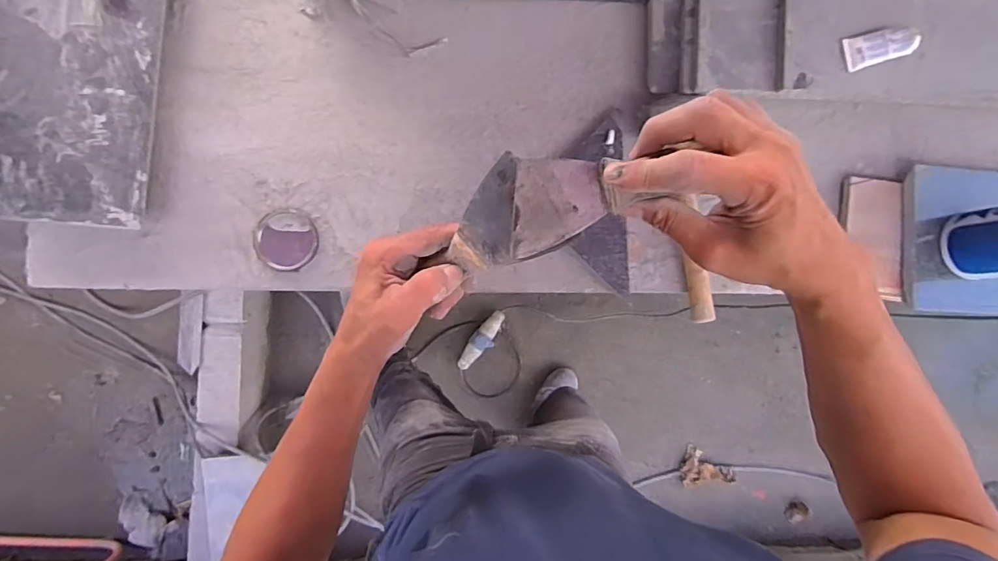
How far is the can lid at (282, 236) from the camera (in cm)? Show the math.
Edge pixels: (253, 239), (319, 240)
Actual size ~ 9.6 cm
Apparent size = sqrt((319 - 253)**2 + (240 - 239)**2) = 66 px
Focal length ~ 480 px
Distance from the camera = focal length * actual size / apparent size = 480 * 9.6 / 66 = 69.8 cm
